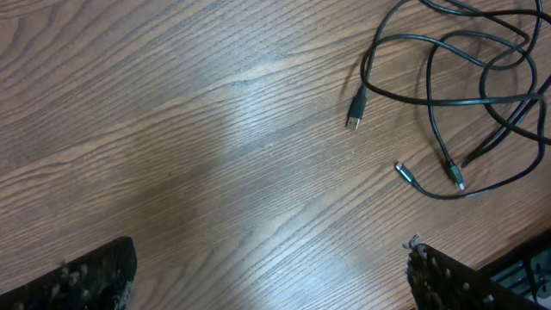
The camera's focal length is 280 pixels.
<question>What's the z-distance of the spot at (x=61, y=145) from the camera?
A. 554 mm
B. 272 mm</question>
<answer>B. 272 mm</answer>
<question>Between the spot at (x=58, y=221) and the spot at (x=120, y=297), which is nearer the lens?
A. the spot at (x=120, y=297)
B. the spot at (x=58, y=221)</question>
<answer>A. the spot at (x=120, y=297)</answer>
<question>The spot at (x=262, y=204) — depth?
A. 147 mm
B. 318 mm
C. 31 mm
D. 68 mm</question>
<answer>B. 318 mm</answer>
